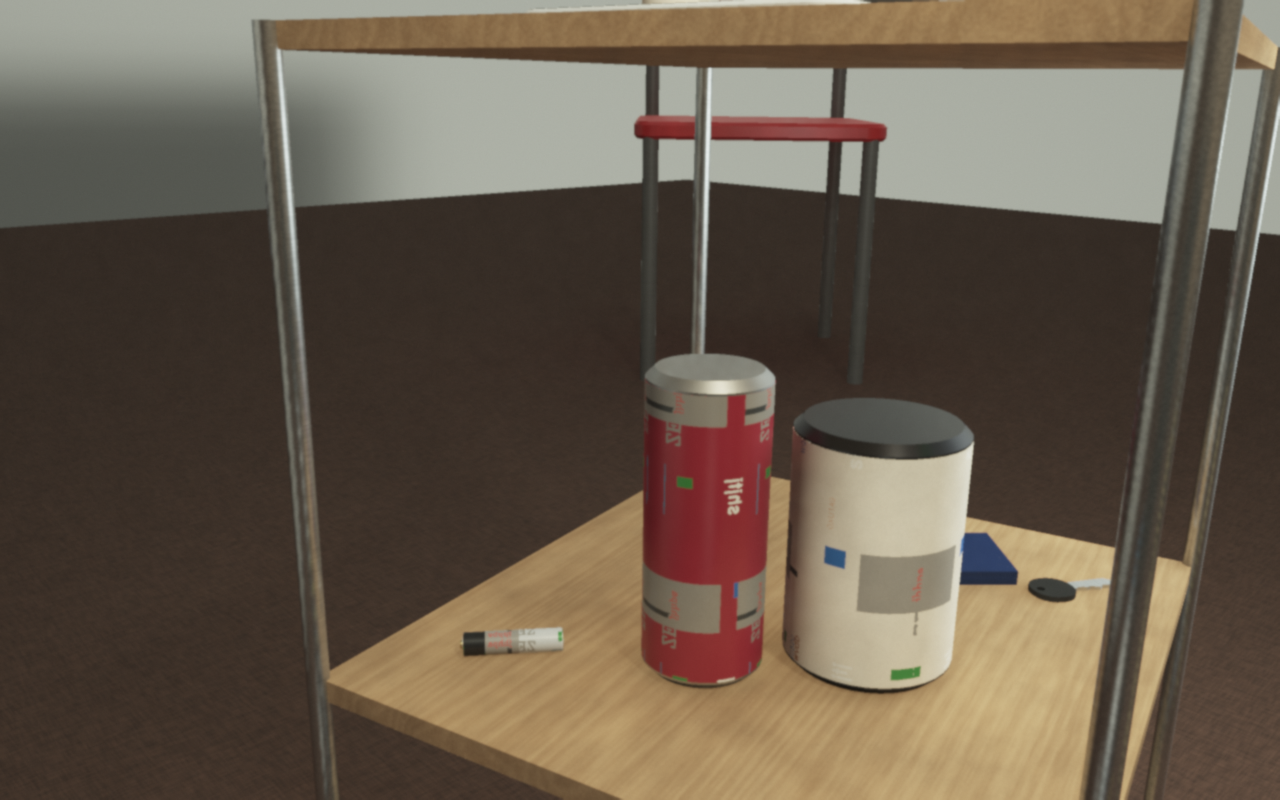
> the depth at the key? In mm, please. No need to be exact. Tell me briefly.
Looks like 547 mm.
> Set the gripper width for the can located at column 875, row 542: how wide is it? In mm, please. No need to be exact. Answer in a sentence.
I'd say 71 mm.
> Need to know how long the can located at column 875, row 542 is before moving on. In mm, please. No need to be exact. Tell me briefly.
Somewhere around 124 mm.
